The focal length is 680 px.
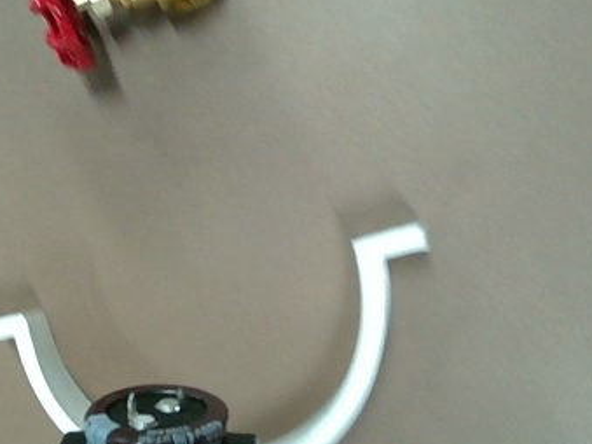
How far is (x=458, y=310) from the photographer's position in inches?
11.11

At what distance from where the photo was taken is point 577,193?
27.4 cm

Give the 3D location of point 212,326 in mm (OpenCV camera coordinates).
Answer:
(-38, 46, 297)

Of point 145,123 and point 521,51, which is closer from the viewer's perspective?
point 521,51

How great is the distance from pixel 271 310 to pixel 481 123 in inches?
4.47

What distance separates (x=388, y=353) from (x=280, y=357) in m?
0.04

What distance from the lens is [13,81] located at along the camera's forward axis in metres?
0.31

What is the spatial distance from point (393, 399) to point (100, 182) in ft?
0.52

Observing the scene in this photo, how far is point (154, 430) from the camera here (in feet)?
0.44

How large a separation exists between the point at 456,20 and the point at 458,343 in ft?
0.42

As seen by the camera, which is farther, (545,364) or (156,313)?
(156,313)

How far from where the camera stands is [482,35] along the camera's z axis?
0.28m

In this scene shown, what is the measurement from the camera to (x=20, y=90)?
30.6cm

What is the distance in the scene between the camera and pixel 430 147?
11.06 inches

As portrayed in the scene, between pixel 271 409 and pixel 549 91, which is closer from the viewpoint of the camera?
pixel 549 91

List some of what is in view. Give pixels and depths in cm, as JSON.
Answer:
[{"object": "red handwheel", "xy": [56, 9], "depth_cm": 25.4}]

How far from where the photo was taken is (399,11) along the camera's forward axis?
28.0 centimetres

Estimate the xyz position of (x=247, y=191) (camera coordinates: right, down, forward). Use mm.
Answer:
(-22, -13, 292)
